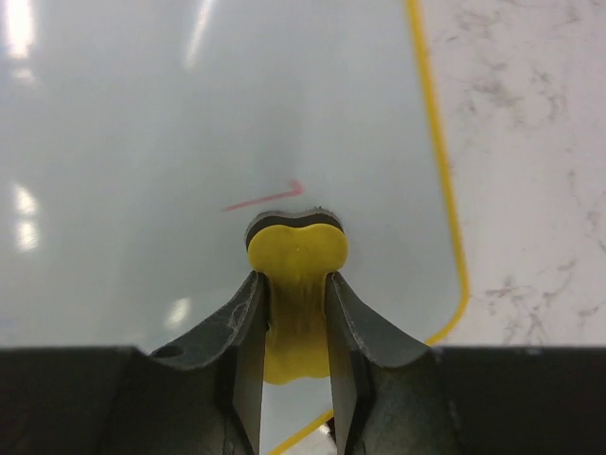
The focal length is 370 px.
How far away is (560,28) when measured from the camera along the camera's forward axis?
12.53 inches

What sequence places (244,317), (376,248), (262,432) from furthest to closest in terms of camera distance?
(376,248) > (262,432) > (244,317)

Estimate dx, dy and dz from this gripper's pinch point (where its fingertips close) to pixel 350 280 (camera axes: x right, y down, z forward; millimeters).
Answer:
(35, 14, 97)

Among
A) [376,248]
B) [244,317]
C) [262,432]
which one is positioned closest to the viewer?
[244,317]

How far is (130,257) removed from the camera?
23.7 cm

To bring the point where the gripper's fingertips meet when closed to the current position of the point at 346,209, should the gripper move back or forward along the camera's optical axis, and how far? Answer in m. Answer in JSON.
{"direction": "forward", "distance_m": 0.109}

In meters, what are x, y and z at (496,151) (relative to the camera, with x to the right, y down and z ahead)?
(0.149, -0.059, 0.281)

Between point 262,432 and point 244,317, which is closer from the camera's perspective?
point 244,317

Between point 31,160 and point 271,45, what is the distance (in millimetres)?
189

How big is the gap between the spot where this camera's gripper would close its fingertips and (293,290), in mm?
10

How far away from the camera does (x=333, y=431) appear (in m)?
0.221

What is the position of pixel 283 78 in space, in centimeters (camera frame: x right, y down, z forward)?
(-1.3, -11.4, 28.1)

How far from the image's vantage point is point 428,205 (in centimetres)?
26.5

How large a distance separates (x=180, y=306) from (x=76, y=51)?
17.9cm

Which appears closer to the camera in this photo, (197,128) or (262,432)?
(262,432)

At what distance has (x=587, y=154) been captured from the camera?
28.7 centimetres

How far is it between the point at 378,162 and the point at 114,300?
200 mm

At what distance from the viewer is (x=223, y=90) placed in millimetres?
271

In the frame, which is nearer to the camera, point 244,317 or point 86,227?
point 244,317

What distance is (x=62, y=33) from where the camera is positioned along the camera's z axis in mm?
231

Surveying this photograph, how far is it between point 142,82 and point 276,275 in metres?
0.205

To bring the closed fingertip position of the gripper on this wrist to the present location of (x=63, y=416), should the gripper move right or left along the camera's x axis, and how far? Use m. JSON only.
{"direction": "left", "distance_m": 0.018}

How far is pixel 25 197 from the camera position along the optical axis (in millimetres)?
240

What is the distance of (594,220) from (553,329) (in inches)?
3.59

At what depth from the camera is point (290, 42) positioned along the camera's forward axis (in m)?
0.291

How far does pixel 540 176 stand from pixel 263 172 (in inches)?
8.22

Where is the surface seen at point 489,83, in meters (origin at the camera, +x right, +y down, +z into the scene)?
(0.152, -0.117, 0.297)
